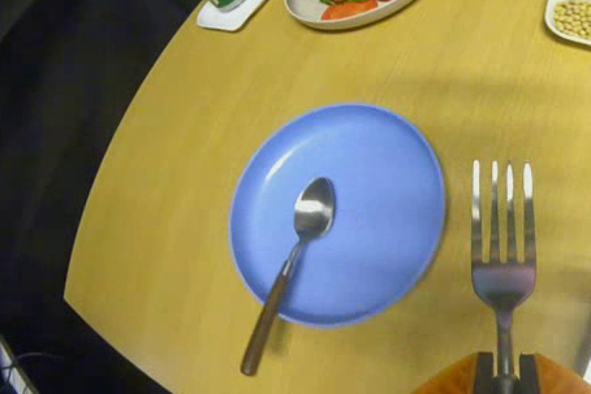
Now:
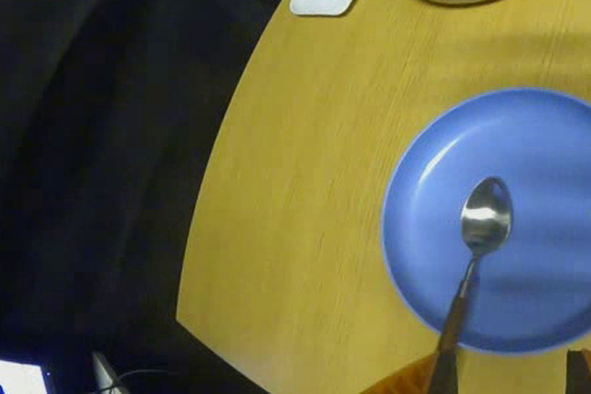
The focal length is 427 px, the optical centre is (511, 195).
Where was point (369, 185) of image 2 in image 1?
[229, 181]
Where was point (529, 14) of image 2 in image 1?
[383, 41]
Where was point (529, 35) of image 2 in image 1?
[378, 60]
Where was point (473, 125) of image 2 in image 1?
[313, 132]
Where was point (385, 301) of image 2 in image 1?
[231, 279]
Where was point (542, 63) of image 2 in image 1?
[382, 84]
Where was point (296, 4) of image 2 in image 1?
[202, 17]
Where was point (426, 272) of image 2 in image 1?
[261, 254]
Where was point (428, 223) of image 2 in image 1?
[268, 213]
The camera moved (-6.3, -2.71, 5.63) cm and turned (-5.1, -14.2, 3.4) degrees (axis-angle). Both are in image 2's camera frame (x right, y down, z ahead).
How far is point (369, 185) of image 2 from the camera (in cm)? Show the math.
In image 1: (229, 181)
Lens distortion: too large to triangulate
Estimated depth: about 37.8 cm
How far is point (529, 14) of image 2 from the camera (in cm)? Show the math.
In image 1: (383, 41)
Lens distortion: too large to triangulate
Estimated depth: about 37.5 cm
